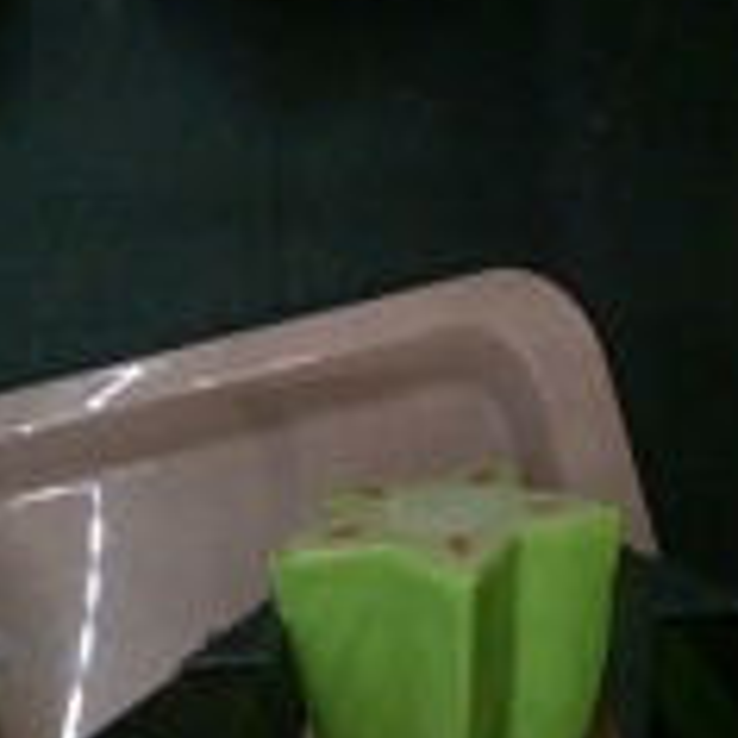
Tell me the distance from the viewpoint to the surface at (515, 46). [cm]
Estimated at 20 cm.
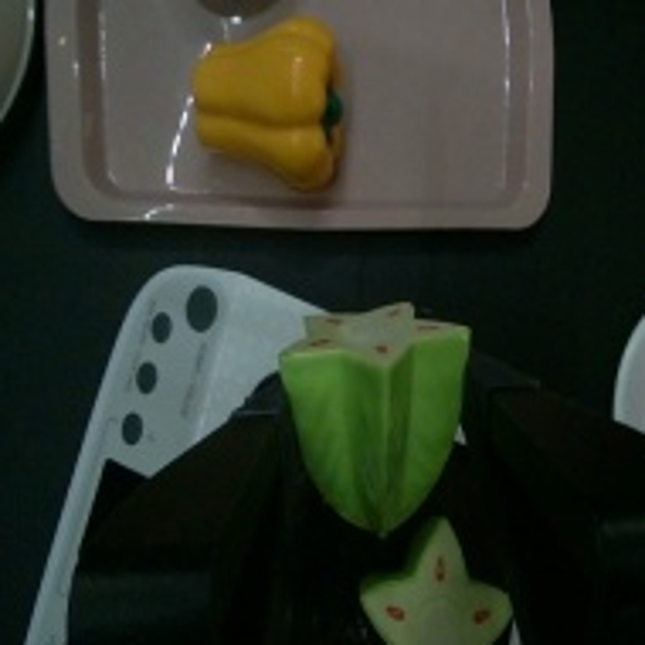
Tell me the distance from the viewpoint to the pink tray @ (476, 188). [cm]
Estimated at 26 cm.
